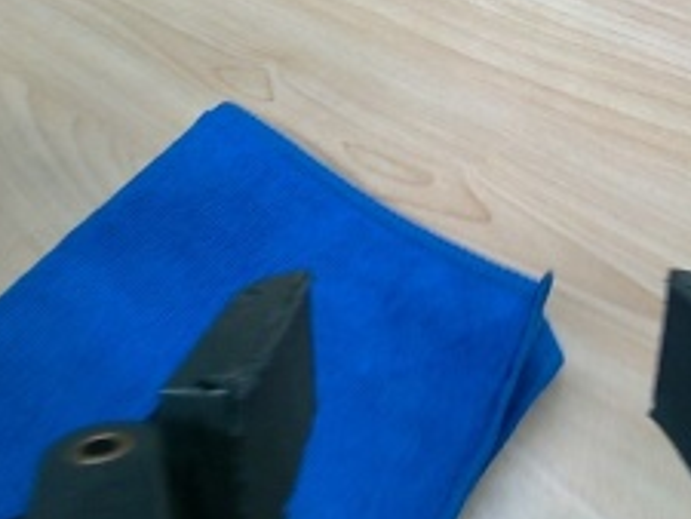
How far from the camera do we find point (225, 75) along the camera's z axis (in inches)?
10.73

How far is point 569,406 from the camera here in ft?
0.581

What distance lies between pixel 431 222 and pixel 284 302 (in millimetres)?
133

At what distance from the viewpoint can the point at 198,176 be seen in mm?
222

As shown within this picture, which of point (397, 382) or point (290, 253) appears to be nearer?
point (397, 382)

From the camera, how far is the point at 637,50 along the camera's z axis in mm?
253

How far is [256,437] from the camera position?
0.075 meters

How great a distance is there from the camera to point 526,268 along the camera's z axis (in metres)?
0.204

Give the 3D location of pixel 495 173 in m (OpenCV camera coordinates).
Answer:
(0.052, -0.030, 0.227)

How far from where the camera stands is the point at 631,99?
239 mm

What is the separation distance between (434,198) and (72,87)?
155mm

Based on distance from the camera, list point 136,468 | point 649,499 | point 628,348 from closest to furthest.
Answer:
point 136,468 < point 649,499 < point 628,348

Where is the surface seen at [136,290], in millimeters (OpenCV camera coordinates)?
(-62, 9, 209)

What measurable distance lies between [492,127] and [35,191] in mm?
164

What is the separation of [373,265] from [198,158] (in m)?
0.069

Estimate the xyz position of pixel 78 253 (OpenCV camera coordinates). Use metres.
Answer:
(-0.081, -0.002, 0.215)

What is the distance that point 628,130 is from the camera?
23.1cm

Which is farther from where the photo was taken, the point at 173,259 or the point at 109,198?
the point at 109,198

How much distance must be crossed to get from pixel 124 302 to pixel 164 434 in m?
0.143

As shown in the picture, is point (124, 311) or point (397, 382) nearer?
point (397, 382)

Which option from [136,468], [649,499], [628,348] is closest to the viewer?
[136,468]

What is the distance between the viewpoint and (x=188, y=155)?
225mm

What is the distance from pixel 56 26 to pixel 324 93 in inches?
5.03
